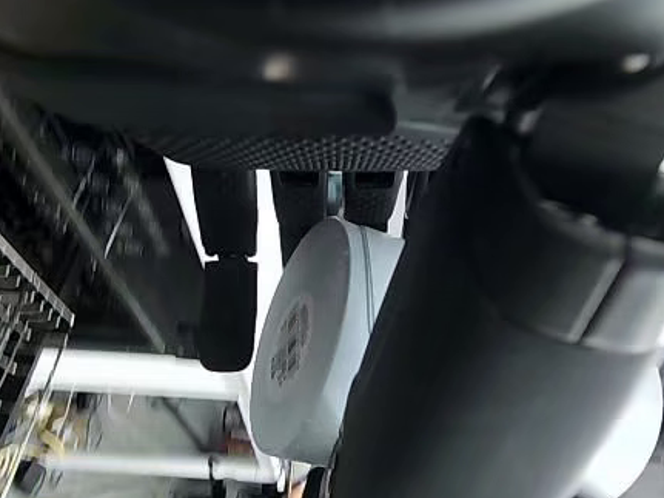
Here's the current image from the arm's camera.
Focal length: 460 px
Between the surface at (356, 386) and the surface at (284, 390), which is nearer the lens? surface at (356, 386)
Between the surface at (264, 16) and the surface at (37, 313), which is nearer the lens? surface at (264, 16)
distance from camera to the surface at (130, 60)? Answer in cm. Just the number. 5.1
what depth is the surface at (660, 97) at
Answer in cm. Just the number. 4.8
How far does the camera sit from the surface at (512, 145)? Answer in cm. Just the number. 4.7
